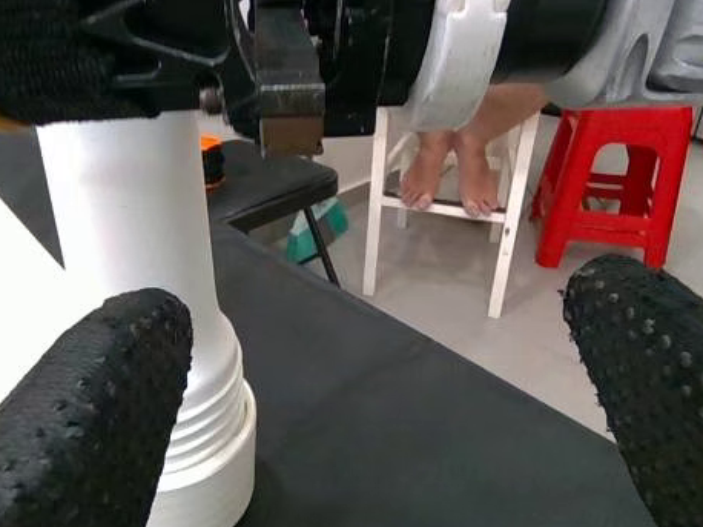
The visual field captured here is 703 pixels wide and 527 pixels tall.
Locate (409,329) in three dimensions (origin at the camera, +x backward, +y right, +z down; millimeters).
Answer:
(-287, 26, 30)

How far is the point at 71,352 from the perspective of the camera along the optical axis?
7.3 cm

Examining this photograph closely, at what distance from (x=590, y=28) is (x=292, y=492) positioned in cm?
17.7

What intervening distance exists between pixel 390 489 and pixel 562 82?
0.157m

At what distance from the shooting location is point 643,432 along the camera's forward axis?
8.0 cm

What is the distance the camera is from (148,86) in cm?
8.4

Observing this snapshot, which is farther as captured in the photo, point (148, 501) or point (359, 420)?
point (359, 420)

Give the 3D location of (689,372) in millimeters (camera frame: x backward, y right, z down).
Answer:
(-72, 38, 12)

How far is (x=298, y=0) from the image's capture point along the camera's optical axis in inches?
3.53

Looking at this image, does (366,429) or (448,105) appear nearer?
(448,105)

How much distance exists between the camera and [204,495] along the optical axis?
187 mm

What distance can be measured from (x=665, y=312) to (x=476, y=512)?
0.508 ft

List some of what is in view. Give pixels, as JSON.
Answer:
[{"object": "red stool", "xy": [605, 182]}]

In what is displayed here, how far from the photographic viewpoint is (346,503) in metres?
0.215

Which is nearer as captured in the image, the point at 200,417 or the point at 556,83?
the point at 556,83

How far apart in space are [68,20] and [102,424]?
0.157 ft

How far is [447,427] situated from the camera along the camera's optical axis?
0.796 ft

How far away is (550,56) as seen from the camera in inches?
3.97
